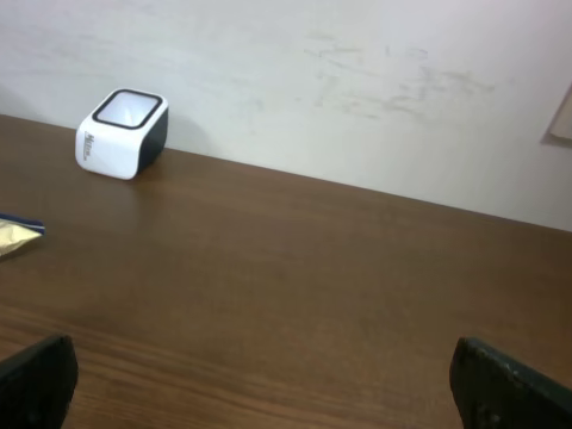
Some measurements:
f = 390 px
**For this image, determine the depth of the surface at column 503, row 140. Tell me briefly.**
The camera sees the surface at column 503, row 140 at a depth of 57.2cm.

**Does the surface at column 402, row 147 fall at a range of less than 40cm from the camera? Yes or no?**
No

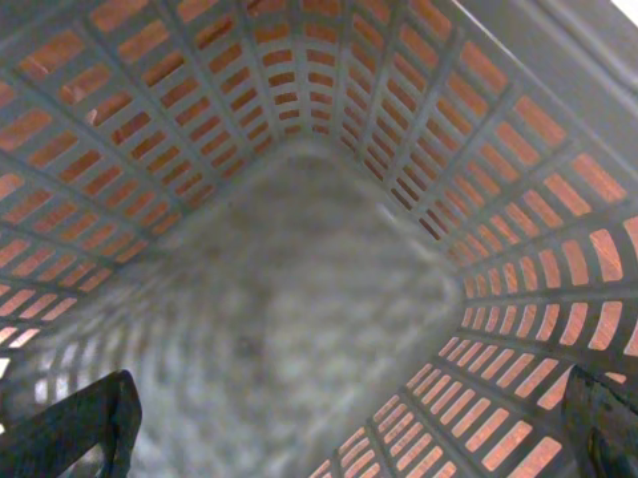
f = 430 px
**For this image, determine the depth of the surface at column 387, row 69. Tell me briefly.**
The camera sees the surface at column 387, row 69 at a depth of 25.0cm.

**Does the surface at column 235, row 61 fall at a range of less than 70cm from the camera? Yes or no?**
Yes

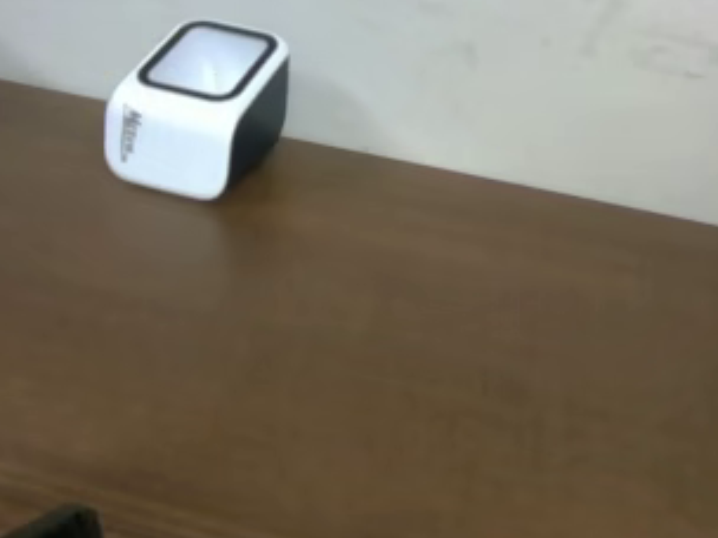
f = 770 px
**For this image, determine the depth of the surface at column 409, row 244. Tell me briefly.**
The camera sees the surface at column 409, row 244 at a depth of 51.0cm.

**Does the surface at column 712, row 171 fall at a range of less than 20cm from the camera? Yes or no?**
No

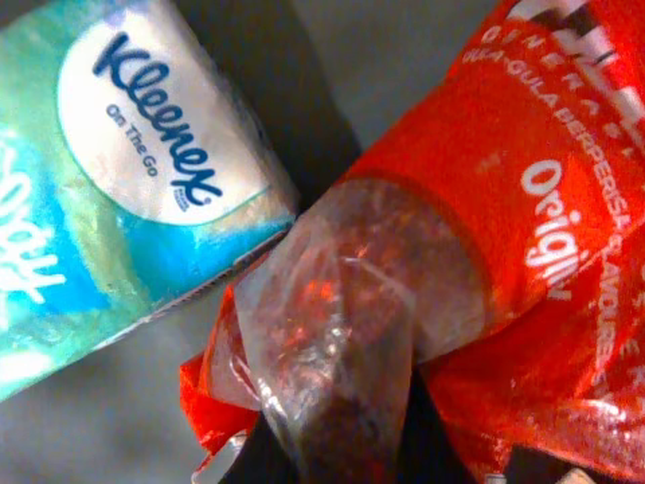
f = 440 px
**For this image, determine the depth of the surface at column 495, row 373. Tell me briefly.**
The camera sees the surface at column 495, row 373 at a depth of 8.7cm.

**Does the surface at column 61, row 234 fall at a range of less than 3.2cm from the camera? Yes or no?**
No

